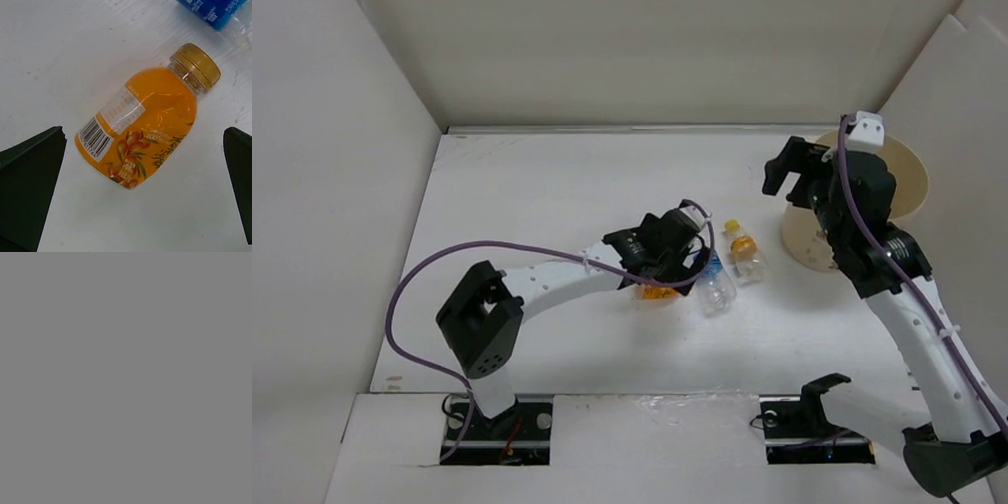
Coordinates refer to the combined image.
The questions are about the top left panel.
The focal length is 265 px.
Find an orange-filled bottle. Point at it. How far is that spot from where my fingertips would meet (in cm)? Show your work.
Where the fingertips would meet: pixel (143, 132), depth ≈ 14.9 cm
Orange-filled bottle: pixel (142, 127), depth ≈ 18.5 cm
Ahead = object depth - fingertip depth = 18.5 - 14.9 = 3.6 cm
Right of the fingertips ≈ -0.2 cm
Down from the fingertips ≈ 0.1 cm
Total distance = √(ahead² + right² + down²) = √(3.6² + (-0.2)² + 0.1²) = 3.6 cm
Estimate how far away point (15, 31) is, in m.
0.236
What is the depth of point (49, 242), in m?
0.277
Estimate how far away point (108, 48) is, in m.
0.232
